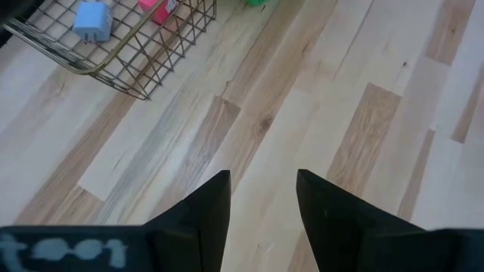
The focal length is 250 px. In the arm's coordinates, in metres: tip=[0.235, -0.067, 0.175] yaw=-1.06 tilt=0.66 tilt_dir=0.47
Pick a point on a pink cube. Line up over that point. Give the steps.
Pink cube: at (162, 18)
Going straight down, the gripper lands at: (248, 202)
Error right in the image ≈ -0.121 m
Error up in the image ≈ 0.252 m
Image right, in the arm's axes = (cos(yaw), sin(yaw)) = (cos(-1.06), sin(-1.06)) = (0.489, -0.872)
Image up, in the arm's axes = (-sin(yaw), cos(yaw)) = (0.872, 0.489)
Move = error right * image right + error up * image up = -0.121 * (0.489, -0.872) + 0.252 * (0.872, 0.489) = (0.161, 0.229) m
Target = tip + move = (0.235, -0.067) + (0.161, 0.229) = (0.396, 0.162) m
Length of the move = sqrt(0.161^2 + 0.229^2) = 0.280 m
Already lined up (within 0.02 m)? 0.280 >= 0.02, so no
